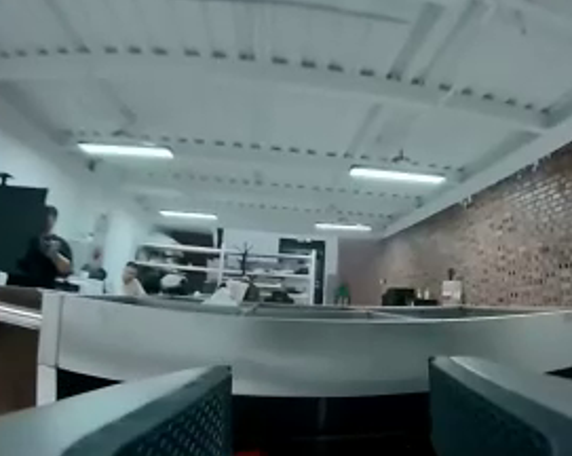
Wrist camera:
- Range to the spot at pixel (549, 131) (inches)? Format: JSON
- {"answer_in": 99.3}
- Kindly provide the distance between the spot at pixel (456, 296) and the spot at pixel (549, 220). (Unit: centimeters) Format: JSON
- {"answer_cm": 171.5}
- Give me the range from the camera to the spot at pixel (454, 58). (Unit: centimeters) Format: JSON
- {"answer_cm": 209.0}
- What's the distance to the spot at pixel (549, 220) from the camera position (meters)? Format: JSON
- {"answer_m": 2.540}
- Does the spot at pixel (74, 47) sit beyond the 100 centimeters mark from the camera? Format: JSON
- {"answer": true}
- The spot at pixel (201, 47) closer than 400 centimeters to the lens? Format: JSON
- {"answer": true}
